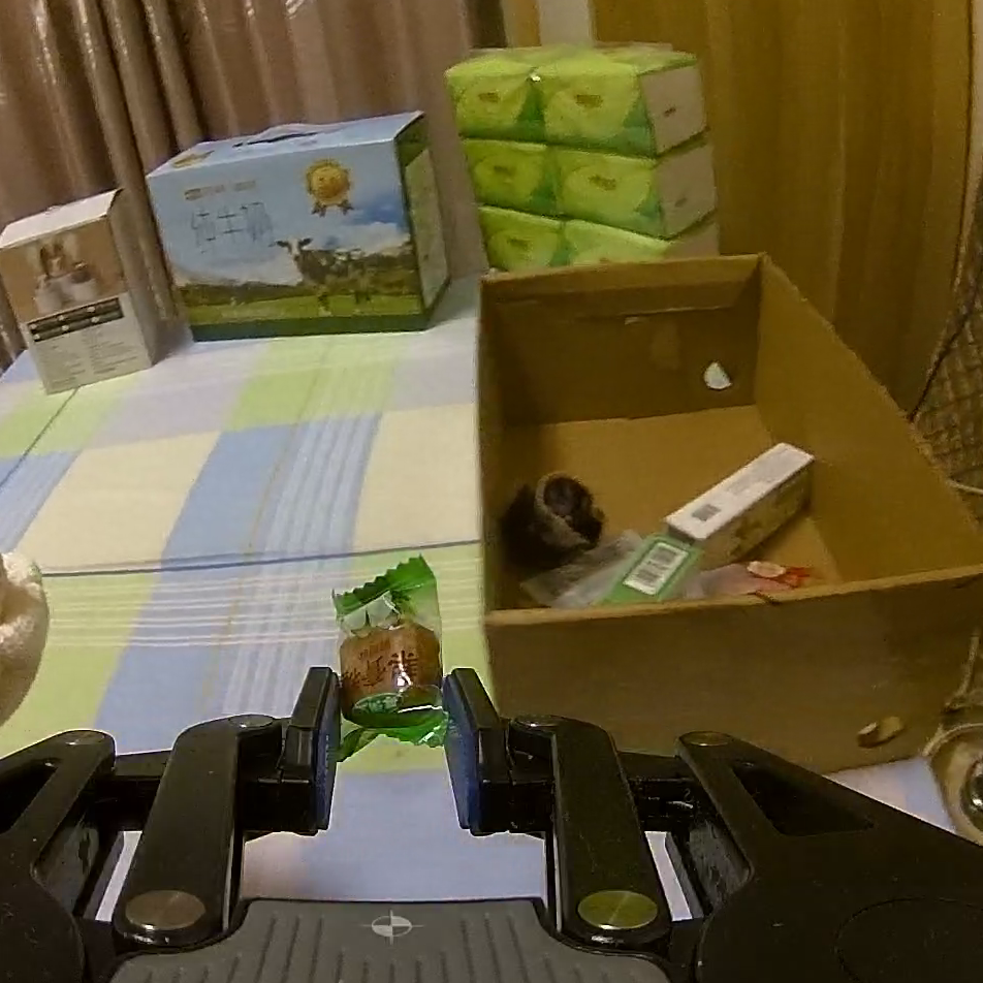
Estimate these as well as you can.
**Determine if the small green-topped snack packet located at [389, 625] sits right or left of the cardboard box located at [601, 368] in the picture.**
Left

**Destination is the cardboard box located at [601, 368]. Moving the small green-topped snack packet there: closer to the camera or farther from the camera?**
Farther

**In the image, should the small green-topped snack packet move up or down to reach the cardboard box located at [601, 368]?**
Up

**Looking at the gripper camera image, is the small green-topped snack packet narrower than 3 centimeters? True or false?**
True

